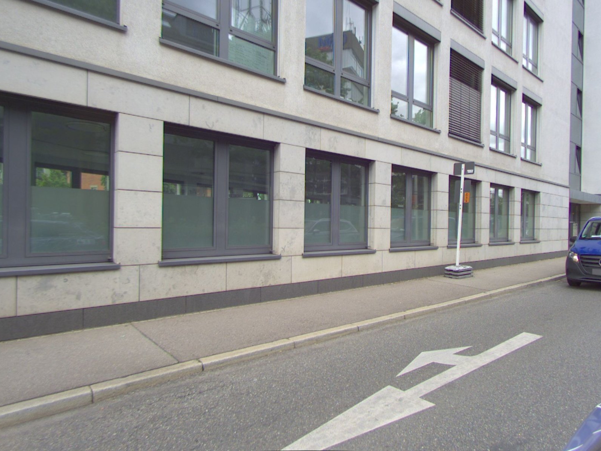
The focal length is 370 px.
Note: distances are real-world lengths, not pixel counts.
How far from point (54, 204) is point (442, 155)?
356 inches

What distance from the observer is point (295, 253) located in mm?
7024

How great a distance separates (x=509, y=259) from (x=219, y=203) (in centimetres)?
1140

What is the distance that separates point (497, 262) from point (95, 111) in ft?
40.5

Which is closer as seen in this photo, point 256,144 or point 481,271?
point 256,144

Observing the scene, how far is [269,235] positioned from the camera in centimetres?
700

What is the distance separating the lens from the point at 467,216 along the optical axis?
1165cm

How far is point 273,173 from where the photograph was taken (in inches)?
272

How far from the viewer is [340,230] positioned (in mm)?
8041

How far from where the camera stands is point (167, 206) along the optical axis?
18.8 feet

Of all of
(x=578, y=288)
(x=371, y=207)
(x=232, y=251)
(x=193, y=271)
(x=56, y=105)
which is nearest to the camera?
(x=56, y=105)

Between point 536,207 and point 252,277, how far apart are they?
14.1 meters

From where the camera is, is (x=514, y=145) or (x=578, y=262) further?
(x=514, y=145)

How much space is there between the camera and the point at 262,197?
22.3 ft

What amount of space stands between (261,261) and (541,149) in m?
14.4

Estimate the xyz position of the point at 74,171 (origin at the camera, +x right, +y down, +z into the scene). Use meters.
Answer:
(-2.97, -0.69, 4.98)

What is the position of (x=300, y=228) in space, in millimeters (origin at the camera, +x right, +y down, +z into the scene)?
(-2, 55, 7094)

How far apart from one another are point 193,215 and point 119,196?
3.92 feet

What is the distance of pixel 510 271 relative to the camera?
11171 millimetres

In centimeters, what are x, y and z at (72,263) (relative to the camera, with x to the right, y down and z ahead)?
(-293, 47, 487)

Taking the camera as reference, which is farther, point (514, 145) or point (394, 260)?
point (514, 145)

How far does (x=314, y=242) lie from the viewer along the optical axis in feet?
24.8

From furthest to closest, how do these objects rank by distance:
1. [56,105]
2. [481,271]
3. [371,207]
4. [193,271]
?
[481,271], [371,207], [193,271], [56,105]
